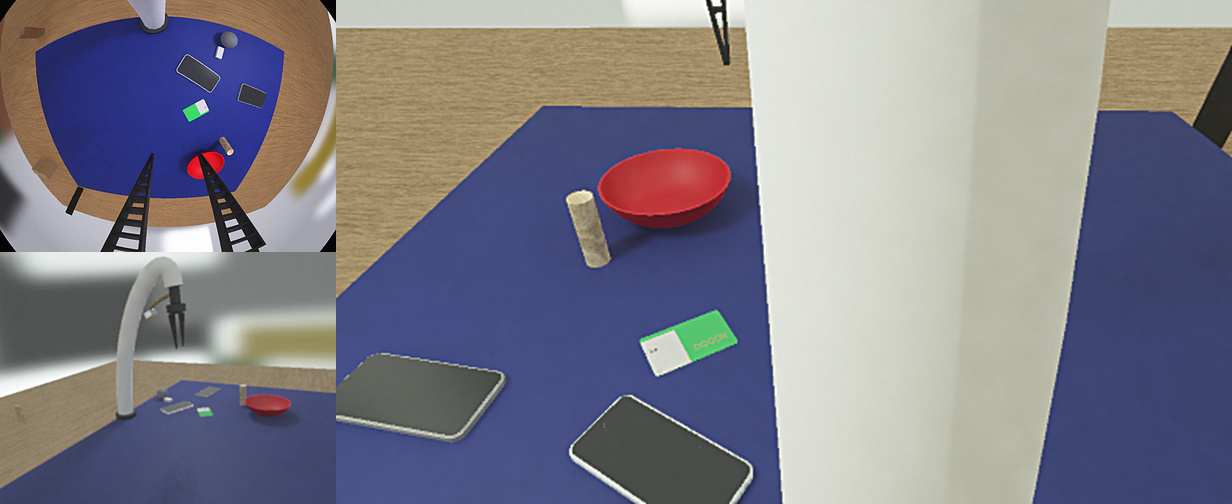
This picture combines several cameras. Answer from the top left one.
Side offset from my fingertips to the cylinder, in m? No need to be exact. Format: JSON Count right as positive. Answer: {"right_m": 0.22}
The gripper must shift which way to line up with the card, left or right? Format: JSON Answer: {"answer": "right"}
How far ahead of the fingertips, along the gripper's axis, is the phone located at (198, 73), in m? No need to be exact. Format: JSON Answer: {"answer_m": 0.28}
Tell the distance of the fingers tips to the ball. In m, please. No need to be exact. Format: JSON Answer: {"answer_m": 0.36}
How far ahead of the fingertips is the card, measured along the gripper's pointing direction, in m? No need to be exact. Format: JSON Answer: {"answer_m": 0.30}
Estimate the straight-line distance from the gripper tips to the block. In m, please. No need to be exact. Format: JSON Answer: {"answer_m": 0.36}
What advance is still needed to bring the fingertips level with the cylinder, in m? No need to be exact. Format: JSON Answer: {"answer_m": 0.24}
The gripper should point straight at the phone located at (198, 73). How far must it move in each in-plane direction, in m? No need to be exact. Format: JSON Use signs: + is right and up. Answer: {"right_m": 0.09, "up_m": 0.09}
